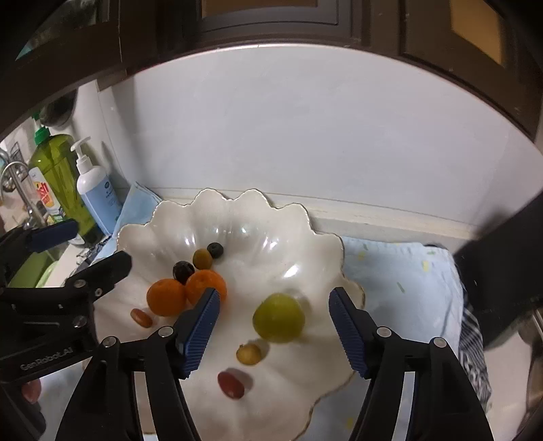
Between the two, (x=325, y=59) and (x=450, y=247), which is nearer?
(x=325, y=59)

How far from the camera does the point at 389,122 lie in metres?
0.176

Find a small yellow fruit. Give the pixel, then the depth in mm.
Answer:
(248, 353), 166 mm

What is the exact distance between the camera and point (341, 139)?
20.4cm

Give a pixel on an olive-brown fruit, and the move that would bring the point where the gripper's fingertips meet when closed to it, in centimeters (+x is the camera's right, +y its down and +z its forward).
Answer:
(203,258), offset (-8.8, -0.6, 11.5)

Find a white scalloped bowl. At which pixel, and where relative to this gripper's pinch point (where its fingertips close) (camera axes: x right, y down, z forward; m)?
[258,230], offset (-0.021, -0.040, 0.128)

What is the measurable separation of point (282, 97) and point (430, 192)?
222 mm

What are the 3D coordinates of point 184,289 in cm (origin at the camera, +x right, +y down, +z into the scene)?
(-9.5, 5.9, 20.2)

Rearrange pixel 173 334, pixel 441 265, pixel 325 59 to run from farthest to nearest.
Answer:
pixel 441 265
pixel 325 59
pixel 173 334

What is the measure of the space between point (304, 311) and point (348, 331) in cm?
11.9

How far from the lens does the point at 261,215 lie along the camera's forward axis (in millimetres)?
258

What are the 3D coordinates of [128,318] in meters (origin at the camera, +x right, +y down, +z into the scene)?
(-0.171, 0.099, 0.187)

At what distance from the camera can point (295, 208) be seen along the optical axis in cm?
24.0

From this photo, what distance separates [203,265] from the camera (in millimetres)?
244

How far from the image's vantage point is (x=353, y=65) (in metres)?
0.142

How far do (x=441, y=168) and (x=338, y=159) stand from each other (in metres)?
0.140

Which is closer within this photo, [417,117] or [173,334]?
[173,334]

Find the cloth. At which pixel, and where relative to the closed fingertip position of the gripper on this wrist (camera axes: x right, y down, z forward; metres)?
(400,282), offset (0.159, 0.025, 0.096)

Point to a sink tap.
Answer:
(15, 183)

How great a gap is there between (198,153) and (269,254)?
158mm

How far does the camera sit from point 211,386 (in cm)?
15.3

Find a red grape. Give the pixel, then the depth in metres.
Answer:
[231, 385], 0.146 metres

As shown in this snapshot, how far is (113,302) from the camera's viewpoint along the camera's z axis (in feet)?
0.598
